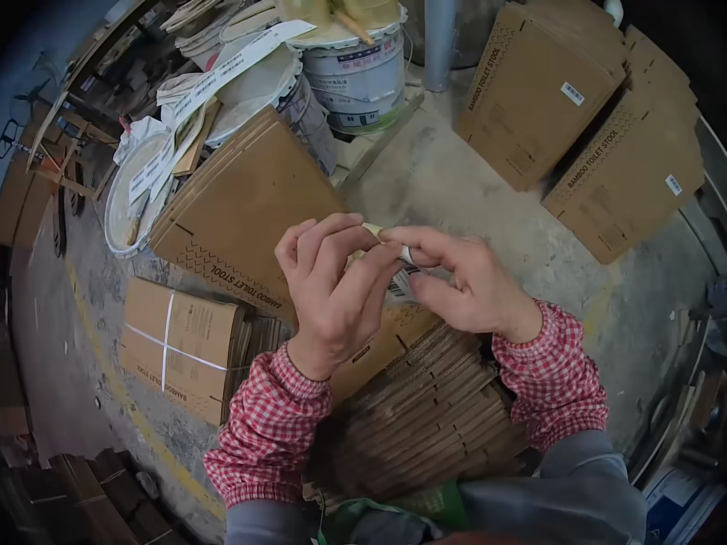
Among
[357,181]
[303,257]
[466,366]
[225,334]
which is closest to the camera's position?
[303,257]

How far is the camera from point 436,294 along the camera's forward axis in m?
0.19

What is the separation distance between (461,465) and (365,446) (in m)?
0.14

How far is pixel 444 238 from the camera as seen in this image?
19.7 centimetres

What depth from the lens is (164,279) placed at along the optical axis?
0.96 metres

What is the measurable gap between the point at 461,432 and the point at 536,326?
0.664 ft

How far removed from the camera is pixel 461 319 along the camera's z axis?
0.612 ft

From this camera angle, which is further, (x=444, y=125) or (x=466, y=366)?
(x=444, y=125)

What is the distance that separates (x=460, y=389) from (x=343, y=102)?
27.20 inches

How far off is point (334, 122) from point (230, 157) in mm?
441

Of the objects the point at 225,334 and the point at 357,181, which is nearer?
the point at 225,334

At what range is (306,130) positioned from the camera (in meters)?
0.55

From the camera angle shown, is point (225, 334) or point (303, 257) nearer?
point (303, 257)

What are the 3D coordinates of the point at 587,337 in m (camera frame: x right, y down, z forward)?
(0.719, 0.203, 0.666)

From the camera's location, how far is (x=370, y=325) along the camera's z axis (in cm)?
22.2

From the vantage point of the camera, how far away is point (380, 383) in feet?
1.11

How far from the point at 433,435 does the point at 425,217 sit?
0.63 metres

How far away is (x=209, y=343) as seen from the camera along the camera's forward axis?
59.9 cm

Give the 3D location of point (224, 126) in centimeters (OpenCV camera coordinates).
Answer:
(-27.1, -28.7, 44.1)

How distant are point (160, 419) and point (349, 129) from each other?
1.35 metres

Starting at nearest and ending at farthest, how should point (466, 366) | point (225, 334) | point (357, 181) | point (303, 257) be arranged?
point (303, 257)
point (466, 366)
point (225, 334)
point (357, 181)

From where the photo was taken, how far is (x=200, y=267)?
0.49 meters

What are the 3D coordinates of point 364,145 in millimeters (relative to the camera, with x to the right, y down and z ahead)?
(4, -376, 768)
